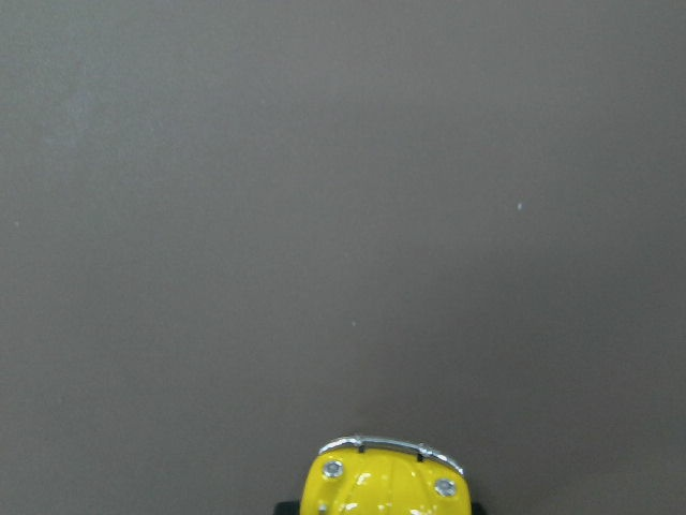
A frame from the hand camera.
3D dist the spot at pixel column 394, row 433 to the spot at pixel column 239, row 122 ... 125 millimetres.
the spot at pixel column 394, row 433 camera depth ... 164 millimetres.
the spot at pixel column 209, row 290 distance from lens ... 175 millimetres.
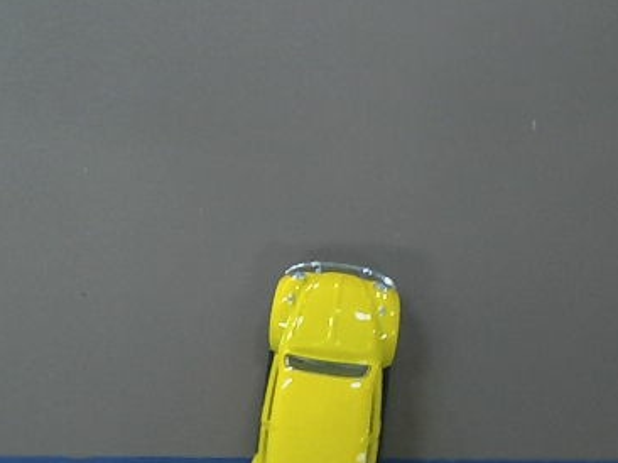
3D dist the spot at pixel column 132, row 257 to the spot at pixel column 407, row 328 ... 113 millimetres.
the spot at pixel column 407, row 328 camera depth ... 304 millimetres.
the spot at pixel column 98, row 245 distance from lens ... 314 millimetres.
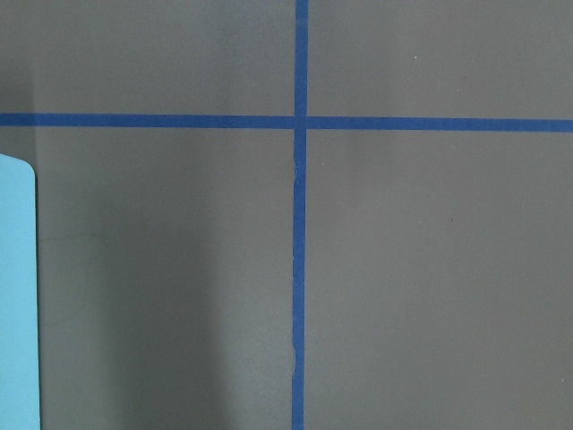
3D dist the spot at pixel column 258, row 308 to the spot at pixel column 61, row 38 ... 262 millimetres.
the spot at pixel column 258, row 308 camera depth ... 336 millimetres.
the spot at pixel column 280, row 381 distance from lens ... 340 millimetres.
